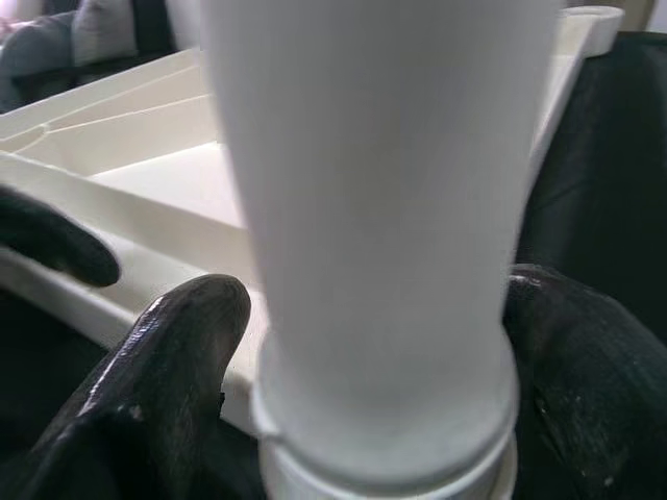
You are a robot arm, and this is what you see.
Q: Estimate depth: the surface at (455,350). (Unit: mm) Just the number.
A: 66
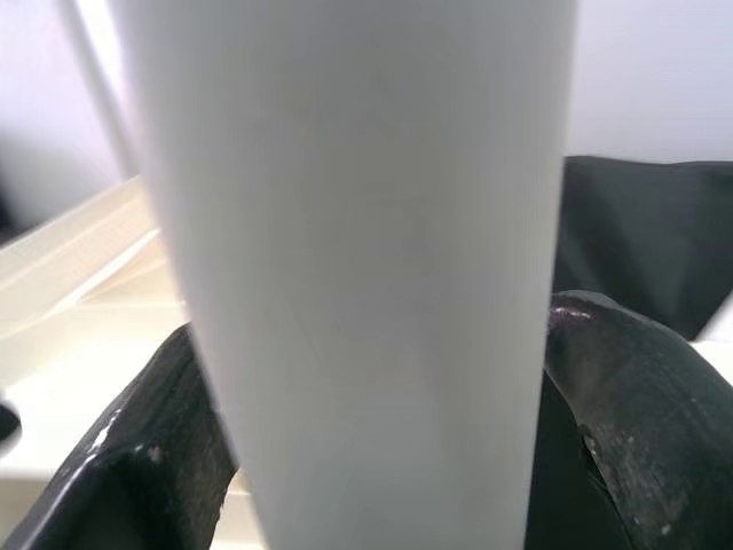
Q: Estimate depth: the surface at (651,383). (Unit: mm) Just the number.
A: 63
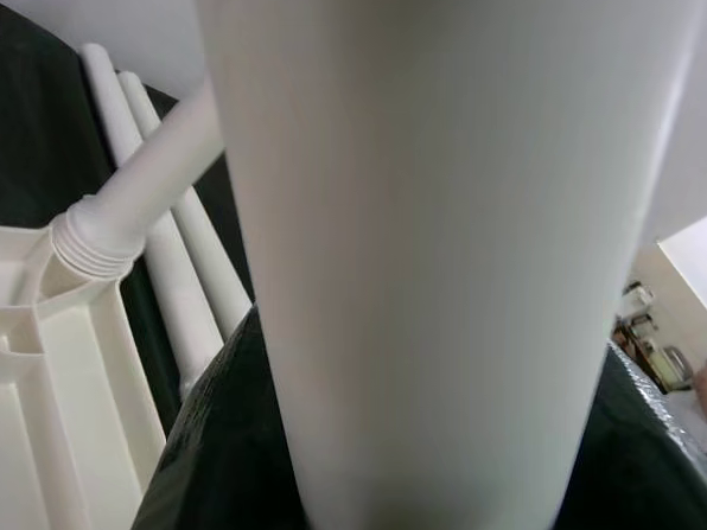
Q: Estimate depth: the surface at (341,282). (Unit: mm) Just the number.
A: 52
